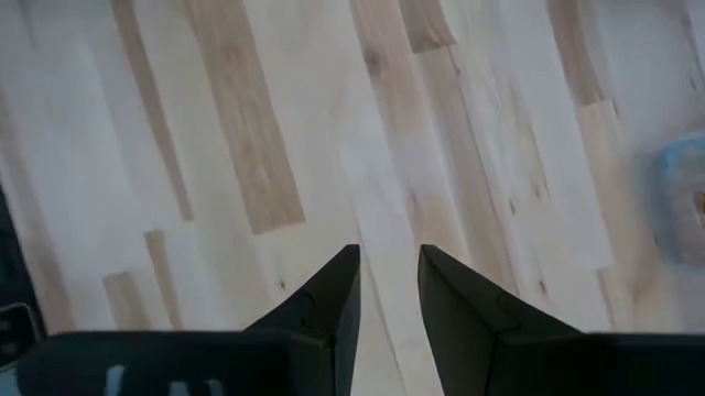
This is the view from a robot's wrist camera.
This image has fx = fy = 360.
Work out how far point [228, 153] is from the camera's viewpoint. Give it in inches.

Roughly 12 in.

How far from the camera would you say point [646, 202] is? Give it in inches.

It's about 13 in away.

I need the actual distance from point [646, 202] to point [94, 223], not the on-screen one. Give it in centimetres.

Just about 49 cm.

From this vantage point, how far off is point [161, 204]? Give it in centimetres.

About 30 cm from the camera.

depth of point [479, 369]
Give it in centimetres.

Looks like 6 cm.

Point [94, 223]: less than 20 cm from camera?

no

